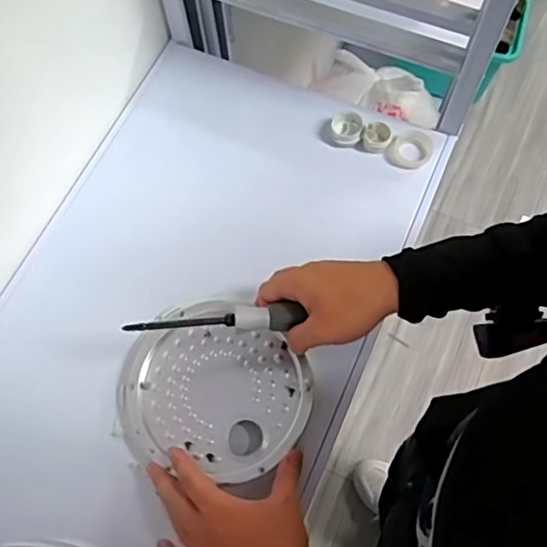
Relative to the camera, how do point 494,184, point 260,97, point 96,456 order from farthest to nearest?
point 494,184 > point 260,97 > point 96,456

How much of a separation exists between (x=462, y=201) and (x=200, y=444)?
1490 mm

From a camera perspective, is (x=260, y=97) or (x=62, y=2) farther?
(x=260, y=97)

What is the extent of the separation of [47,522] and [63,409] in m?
0.104

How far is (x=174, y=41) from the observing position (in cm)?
78.0

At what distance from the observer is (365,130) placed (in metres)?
0.685

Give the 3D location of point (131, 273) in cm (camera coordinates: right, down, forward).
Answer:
(-17.1, -0.1, 68.3)

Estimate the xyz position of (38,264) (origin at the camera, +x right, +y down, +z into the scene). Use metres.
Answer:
(-0.263, -0.010, 0.635)

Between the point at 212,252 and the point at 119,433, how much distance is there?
254 mm

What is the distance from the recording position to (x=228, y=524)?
467 millimetres

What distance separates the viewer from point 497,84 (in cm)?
190.2

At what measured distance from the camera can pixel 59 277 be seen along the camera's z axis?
0.639 metres

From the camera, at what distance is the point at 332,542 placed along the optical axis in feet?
4.537

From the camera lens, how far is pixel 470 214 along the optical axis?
1.813 meters

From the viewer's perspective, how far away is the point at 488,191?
1830 millimetres

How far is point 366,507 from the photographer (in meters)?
1.417

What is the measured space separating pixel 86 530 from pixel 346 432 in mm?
999

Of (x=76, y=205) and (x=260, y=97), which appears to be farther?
(x=260, y=97)

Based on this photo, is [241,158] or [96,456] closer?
[96,456]

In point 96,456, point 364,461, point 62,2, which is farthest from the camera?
point 364,461

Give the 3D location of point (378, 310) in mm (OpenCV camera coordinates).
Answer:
(88, 31, 478)

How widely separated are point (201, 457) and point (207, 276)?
242mm

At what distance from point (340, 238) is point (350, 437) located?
855mm
